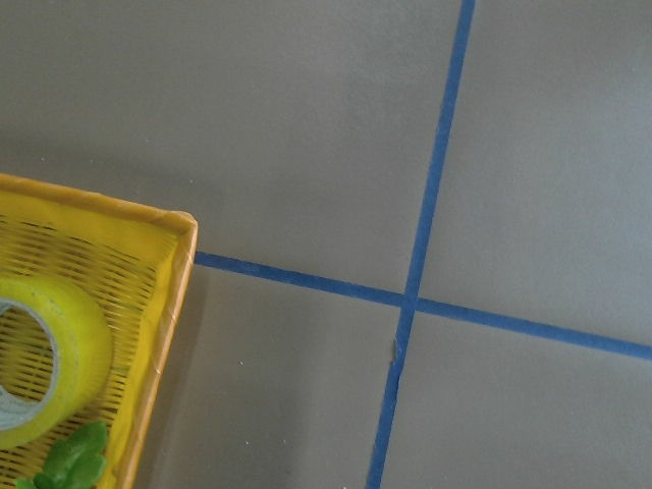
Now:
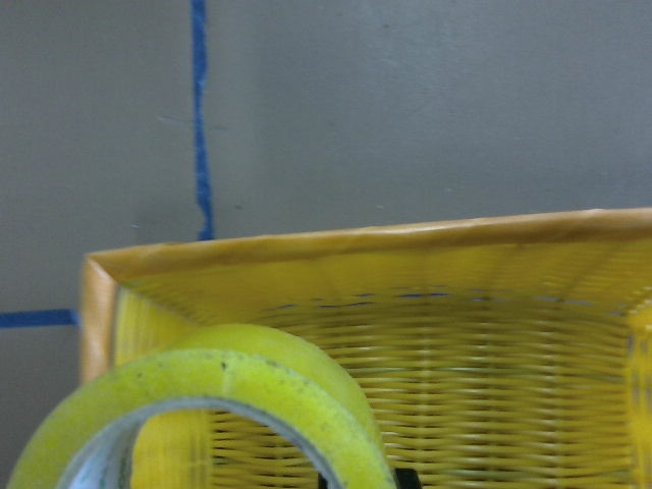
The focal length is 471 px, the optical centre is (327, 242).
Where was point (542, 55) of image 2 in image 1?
[183, 88]
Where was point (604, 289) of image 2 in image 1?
[140, 252]
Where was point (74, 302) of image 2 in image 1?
out of view
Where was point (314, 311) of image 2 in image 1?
out of view
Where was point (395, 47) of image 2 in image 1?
[91, 48]
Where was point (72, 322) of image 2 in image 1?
out of view
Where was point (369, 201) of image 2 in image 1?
[36, 152]
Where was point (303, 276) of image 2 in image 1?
out of view
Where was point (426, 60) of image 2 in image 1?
[108, 65]
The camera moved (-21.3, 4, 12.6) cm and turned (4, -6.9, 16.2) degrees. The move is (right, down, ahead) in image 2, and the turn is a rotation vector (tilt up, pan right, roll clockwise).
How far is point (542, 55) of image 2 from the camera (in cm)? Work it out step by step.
Match in image 1: (183, 88)
Lens distortion: small
Without the rotation = (183, 88) rotated by (-4, 6.9, -16.2) degrees = (214, 164)
Disparity in x = 214 - 542 = -328 px
Pixels from centre = 214 - 327 = -113 px
Depth = (focal length · move right - pixels from centre · move ahead) / disparity = (471 · (-21.3) - (-113) · 12.6) / (-328) = (-10032.3 - (-1423.8)) / (-328) = -8608.5 / (-328) = 26.2 cm
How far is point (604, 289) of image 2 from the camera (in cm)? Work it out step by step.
Match in image 1: (140, 252)
Lens distortion: small
Without the rotation = (140, 252) rotated by (-4, 6.9, -16.2) degrees = (215, 326)
Disparity in x = 215 - 604 = -389 px
Pixels from centre = 215 - 327 = -112 px
Depth = (focal length · move right - pixels from centre · move ahead) / disparity = (471 · (-21.3) - (-112) · 12.6) / (-389) = (-10032.3 - (-1411.2)) / (-389) = -8621.1 / (-389) = 22.2 cm
